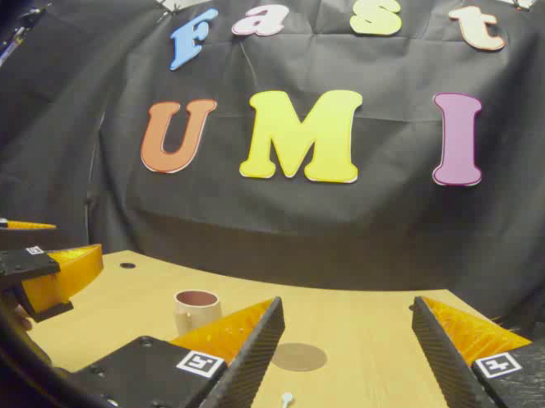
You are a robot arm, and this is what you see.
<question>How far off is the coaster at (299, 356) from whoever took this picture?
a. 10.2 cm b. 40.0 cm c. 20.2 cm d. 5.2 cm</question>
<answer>b. 40.0 cm</answer>
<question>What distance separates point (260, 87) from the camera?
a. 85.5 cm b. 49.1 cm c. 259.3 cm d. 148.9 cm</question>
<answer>a. 85.5 cm</answer>
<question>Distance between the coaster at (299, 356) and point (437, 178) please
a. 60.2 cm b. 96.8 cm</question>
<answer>a. 60.2 cm</answer>
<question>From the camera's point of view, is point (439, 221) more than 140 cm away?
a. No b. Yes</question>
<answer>a. No</answer>
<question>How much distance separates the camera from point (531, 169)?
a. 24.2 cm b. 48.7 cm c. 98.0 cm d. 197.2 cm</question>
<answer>b. 48.7 cm</answer>
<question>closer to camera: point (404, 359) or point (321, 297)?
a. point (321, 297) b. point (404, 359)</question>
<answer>b. point (404, 359)</answer>
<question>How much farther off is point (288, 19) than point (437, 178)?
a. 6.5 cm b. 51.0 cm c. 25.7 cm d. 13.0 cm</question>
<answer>c. 25.7 cm</answer>
